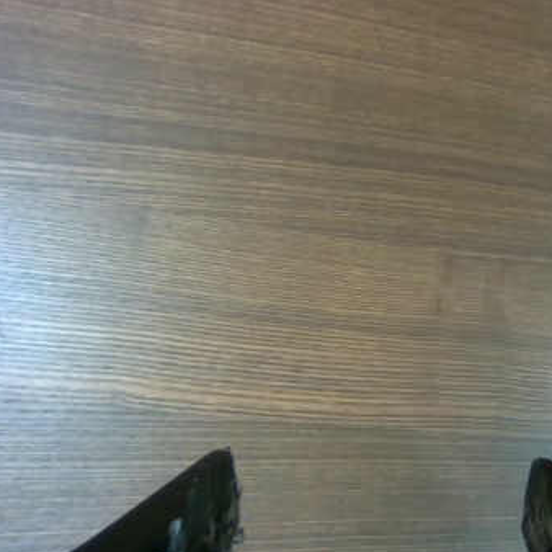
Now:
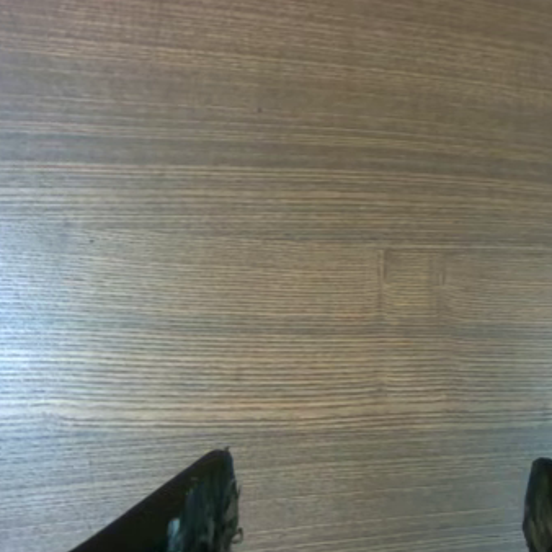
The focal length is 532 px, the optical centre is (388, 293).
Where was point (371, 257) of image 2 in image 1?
[432, 261]
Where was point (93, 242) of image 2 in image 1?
[170, 226]
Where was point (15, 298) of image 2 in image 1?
[93, 274]
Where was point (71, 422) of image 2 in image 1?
[138, 399]
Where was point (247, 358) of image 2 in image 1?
[308, 351]
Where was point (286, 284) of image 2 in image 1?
[350, 282]
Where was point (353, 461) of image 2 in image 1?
[403, 460]
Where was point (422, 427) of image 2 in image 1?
[470, 431]
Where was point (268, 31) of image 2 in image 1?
[348, 33]
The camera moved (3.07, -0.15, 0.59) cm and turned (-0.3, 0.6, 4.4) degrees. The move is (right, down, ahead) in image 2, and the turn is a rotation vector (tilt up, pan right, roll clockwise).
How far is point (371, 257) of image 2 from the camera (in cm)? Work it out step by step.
Match in image 1: (432, 261)
Lens distortion: small
Without the rotation = (432, 261) rotated by (0.3, -0.6, -4.4) degrees = (424, 255)
Parallax in x = 424 - 371 = 53 px
Pixels from centre = 424 - 388 = 36 px
Depth = (focal length * move right - pixels from centre * move ahead) / parallax = (532 * 3.07 - 36 * 0.59) / 53 = (1633.24 - 21.24) / 53 = 1612 / 53 = 30.4 cm
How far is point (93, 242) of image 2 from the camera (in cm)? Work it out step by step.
Match in image 1: (170, 226)
Lens distortion: small
Without the rotation = (170, 226) rotated by (0.3, -0.6, -4.4) degrees = (159, 240)
Parallax in x = 159 - 93 = 66 px
Pixels from centre = 159 - 388 = -229 px
Depth = (focal length * move right - pixels from centre * move ahead) / parallax = (532 * 3.07 - (-229) * 0.59) / 66 = (1633.24 - (-135.11)) / 66 = 1768.35 / 66 = 26.8 cm
